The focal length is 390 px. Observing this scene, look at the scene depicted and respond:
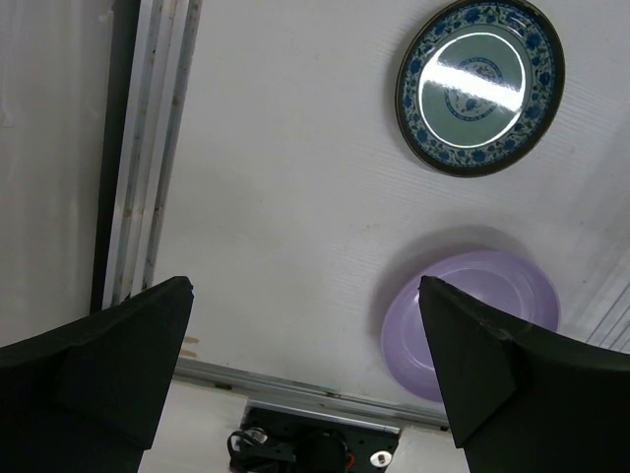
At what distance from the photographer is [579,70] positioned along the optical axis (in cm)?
34.7

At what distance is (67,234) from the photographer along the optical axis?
376 millimetres

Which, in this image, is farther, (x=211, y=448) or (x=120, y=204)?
(x=211, y=448)

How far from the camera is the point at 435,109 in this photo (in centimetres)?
34.9

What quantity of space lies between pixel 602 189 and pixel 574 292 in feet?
0.390

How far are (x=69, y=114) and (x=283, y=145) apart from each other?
0.184 meters

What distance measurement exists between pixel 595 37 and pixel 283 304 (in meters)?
0.384

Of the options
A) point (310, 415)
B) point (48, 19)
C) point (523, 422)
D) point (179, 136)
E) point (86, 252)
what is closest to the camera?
point (523, 422)

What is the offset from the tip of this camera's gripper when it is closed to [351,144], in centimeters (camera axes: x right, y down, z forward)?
(3.8, -10.8, 21.1)

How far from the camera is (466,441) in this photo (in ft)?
0.347

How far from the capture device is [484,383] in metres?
0.093

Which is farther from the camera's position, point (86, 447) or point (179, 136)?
point (179, 136)

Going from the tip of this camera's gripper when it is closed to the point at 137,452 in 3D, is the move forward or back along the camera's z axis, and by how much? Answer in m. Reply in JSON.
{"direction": "back", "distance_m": 0.042}

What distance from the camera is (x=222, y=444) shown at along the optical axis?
487 millimetres

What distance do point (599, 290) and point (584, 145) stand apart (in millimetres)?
173

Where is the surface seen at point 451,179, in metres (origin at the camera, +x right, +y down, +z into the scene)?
(0.131, -0.061, 0.378)

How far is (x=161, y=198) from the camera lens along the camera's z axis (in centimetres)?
37.7

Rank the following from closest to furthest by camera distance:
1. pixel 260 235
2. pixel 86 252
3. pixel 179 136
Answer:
1. pixel 179 136
2. pixel 260 235
3. pixel 86 252

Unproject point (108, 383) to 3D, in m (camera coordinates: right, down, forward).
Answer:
(-0.051, 0.034, 0.093)

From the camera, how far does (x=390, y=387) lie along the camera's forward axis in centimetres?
47.2

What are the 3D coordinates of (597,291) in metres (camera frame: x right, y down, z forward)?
(0.319, 0.056, 0.435)

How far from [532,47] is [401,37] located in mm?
114

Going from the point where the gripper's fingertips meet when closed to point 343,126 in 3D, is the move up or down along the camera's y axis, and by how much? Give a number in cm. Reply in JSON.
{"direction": "up", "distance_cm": 12.2}

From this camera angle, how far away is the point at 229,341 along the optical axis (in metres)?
0.435

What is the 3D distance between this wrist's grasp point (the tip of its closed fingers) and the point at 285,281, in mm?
264

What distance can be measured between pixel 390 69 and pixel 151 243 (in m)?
0.288

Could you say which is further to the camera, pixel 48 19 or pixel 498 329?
pixel 48 19
